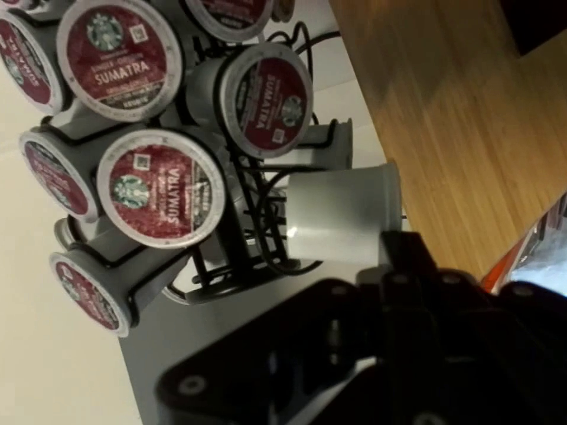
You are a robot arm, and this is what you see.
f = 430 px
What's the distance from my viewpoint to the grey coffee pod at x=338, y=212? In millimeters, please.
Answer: About 176 millimeters.
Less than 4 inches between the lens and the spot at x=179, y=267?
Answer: No.
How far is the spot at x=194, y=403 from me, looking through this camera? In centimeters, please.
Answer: About 8 centimeters.
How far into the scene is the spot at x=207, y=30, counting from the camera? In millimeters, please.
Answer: About 197 millimeters.
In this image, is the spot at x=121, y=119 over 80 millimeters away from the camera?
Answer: Yes.
